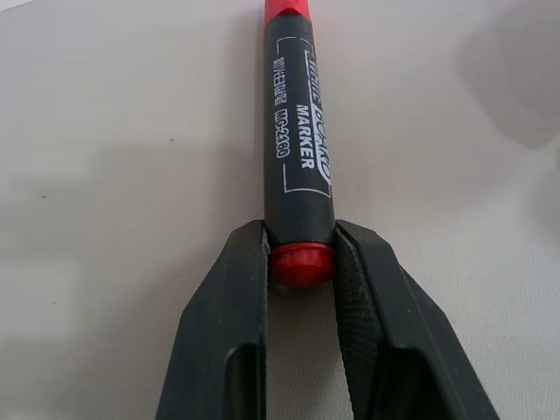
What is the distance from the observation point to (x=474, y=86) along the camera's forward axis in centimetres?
12.9

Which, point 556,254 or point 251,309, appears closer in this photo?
point 251,309

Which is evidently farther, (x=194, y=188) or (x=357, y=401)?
(x=194, y=188)

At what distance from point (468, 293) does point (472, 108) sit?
0.213ft

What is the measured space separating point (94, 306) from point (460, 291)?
0.091 m

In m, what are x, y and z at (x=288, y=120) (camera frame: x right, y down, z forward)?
(0.002, -0.024, 0.102)

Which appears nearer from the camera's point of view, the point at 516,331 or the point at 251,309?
the point at 251,309

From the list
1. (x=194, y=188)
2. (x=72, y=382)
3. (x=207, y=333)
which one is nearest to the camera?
(x=207, y=333)

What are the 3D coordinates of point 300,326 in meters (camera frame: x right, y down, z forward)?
(0.005, 0.028, 0.090)

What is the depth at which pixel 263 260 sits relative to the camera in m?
0.074

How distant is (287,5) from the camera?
13.0 cm

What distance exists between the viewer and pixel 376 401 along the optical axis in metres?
0.065

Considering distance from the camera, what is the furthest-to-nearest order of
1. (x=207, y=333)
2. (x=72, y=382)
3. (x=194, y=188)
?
(x=194, y=188) > (x=72, y=382) > (x=207, y=333)

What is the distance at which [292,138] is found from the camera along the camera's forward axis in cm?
9.9

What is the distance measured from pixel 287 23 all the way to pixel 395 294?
0.099 m

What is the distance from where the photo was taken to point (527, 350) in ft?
0.279

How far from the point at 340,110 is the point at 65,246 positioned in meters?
0.092

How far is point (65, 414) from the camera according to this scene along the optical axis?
0.079 metres

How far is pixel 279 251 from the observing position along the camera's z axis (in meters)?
0.085

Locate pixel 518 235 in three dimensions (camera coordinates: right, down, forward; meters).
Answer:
(0.064, 0.007, 0.100)

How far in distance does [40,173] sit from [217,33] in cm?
8.4

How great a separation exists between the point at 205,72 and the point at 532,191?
0.369 feet

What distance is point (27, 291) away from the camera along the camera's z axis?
9.4 centimetres
